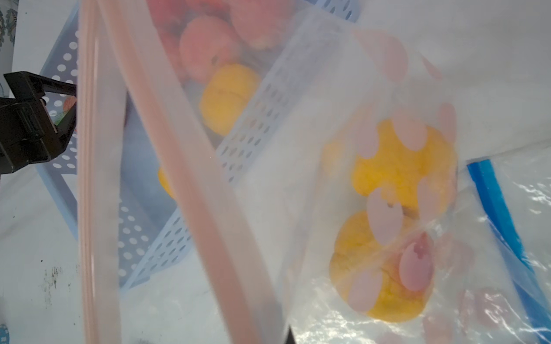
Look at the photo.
Operator: Say which is nearer to the lens: point column 53, row 255 or point column 1, row 125.
Robot: point column 1, row 125
Operator: Say which is nearer to the lens: point column 386, row 291 or point column 466, row 210.
Robot: point column 386, row 291
Operator: How far off is point column 53, row 255 from point column 466, row 210? Report lengths in millimetres.
Robot: 521
Operator: Quick one: depth of point column 548, row 238? Report lengths in millimetres.
Robot: 210
Operator: depth from camera for point column 469, row 254
Report lengths in millimetres.
Robot: 227
Operator: i need the depth for point column 489, row 134
Report lengths in millimetres.
Robot: 225
Operator: What distance separates point column 1, row 125 from point column 548, row 238? Report lengths in millimetres.
Robot: 395
